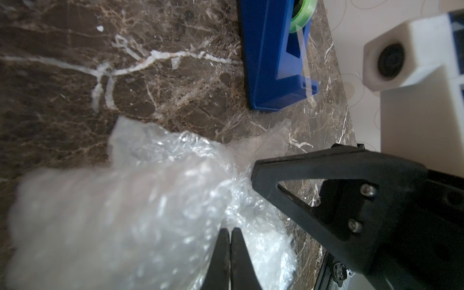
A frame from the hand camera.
sideways offset the green roll seen at (305, 10) vs gripper
A: right 7.8 cm B: left 7.8 cm
=> A
Up or down from the gripper's aim in the wrist cam: how far to the green roll seen at (305, 10)?
A: up 12.8 cm B: down 12.8 cm
=> A
what is distance of the green roll seen at (305, 10) to the camera
A: 6.5 cm B: 16.7 cm C: 10.4 cm
=> B
